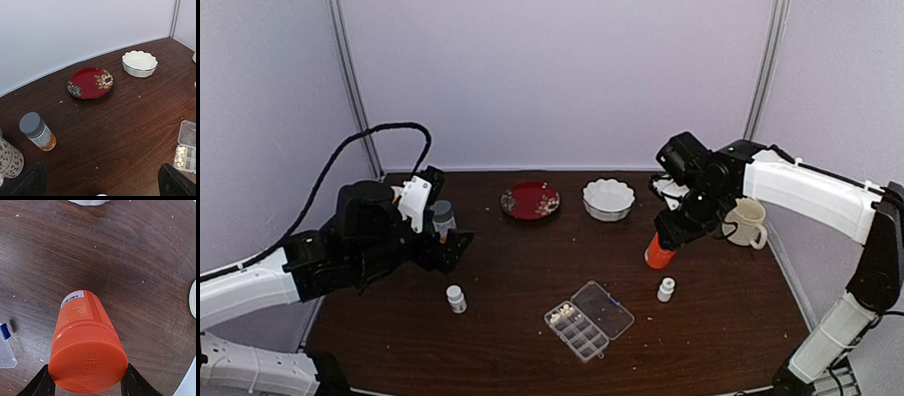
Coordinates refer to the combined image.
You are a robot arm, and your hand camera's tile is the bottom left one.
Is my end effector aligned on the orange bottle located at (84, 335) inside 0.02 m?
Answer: no
